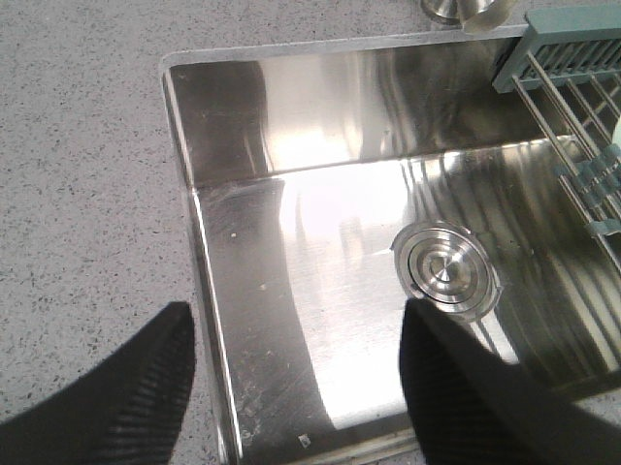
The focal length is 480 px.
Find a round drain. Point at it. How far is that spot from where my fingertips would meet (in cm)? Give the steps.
Where the fingertips would meet: at (298, 329), depth ≈ 12.0 cm
Round drain: at (442, 263), depth ≈ 58.9 cm
Ahead = object depth - fingertip depth = 58.9 - 12.0 = 46.9 cm
Right of the fingertips ≈ 17.8 cm
Down from the fingertips ≈ 3.5 cm
Total distance = sqrt(ahead^2 + right^2 + down^2) = sqrt(46.9^2 + 17.8^2 + 3.5^2) = 50.3 cm
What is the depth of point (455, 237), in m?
0.609
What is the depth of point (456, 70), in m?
0.533
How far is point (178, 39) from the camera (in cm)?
42.7
